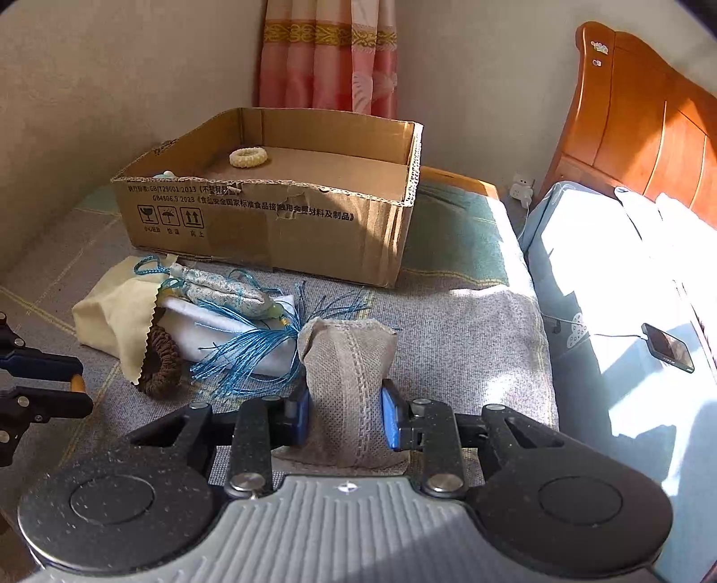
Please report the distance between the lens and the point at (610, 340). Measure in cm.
I'd estimate 48.5 cm.

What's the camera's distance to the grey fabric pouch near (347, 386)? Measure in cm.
13.4 cm, roughly.

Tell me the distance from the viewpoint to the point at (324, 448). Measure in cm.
Its depth is about 12.7 cm.

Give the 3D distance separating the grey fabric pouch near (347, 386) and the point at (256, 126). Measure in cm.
My estimate is 40.6 cm.

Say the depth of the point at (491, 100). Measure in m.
0.924 m.

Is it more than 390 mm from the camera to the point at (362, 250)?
no

